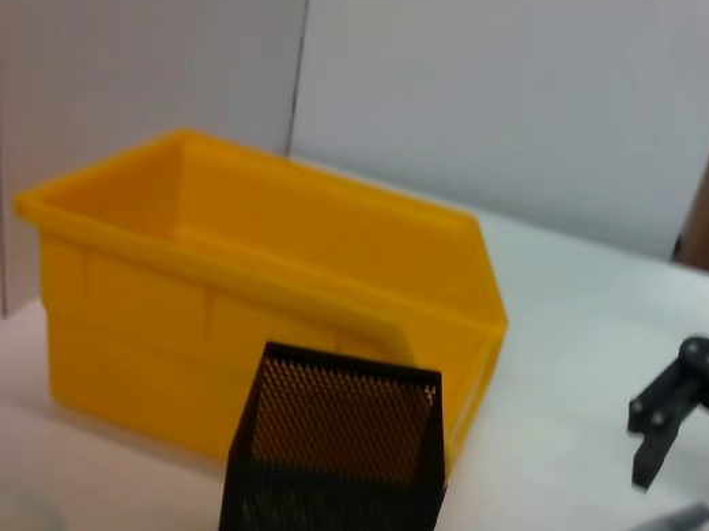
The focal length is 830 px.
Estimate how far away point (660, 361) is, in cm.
60.8
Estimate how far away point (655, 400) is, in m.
0.344
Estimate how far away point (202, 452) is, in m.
0.418
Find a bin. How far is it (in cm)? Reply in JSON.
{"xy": [173, 311], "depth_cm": 37.4}
